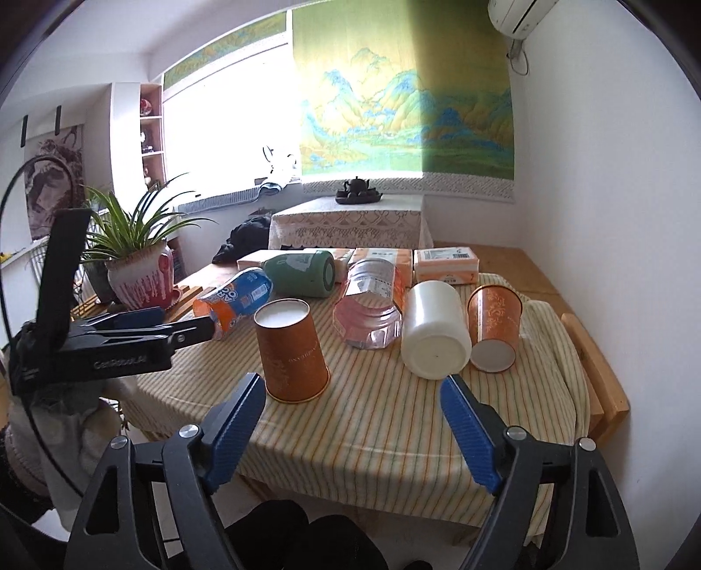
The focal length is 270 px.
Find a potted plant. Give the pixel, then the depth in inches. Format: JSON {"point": [140, 272], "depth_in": 15.9}
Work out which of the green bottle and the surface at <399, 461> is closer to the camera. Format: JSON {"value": "surface at <399, 461>"}
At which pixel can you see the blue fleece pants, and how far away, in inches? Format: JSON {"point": null, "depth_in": null}
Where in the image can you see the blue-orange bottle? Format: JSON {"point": [239, 301]}
